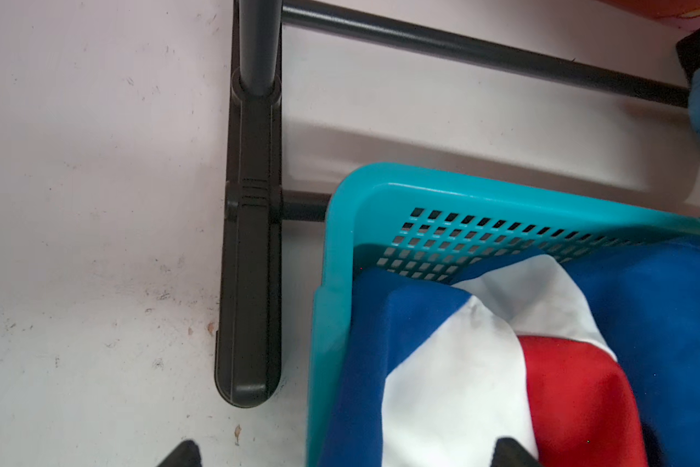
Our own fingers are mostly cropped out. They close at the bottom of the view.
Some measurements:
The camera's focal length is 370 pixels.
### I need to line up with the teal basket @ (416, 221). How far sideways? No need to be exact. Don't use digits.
four centimetres to the right

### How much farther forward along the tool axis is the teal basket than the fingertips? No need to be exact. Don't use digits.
thirteen centimetres

